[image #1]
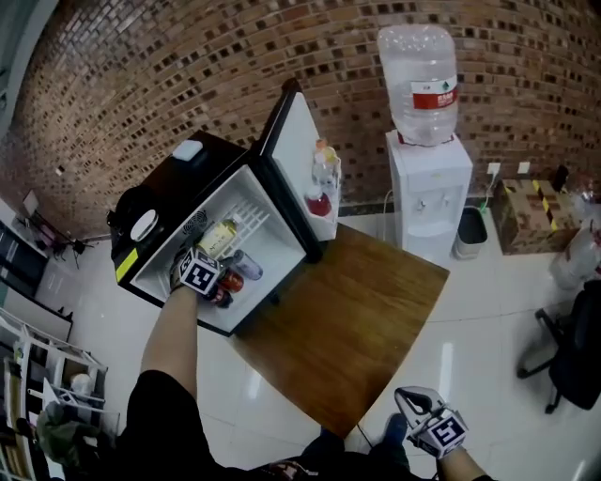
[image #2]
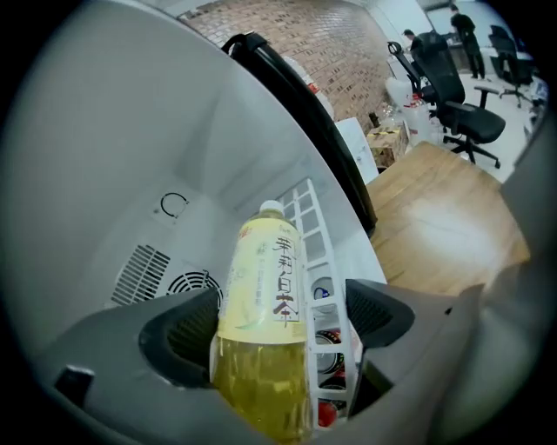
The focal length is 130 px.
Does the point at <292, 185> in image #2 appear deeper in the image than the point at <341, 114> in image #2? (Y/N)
N

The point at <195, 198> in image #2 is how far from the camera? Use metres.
0.230 metres

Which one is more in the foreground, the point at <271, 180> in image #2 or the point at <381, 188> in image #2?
the point at <271, 180> in image #2

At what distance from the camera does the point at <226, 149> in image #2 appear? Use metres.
0.190 metres

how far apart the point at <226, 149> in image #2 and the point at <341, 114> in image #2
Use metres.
1.481 metres

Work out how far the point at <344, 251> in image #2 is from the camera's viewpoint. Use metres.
0.307 metres

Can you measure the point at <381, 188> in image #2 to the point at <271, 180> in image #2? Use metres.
0.395 metres

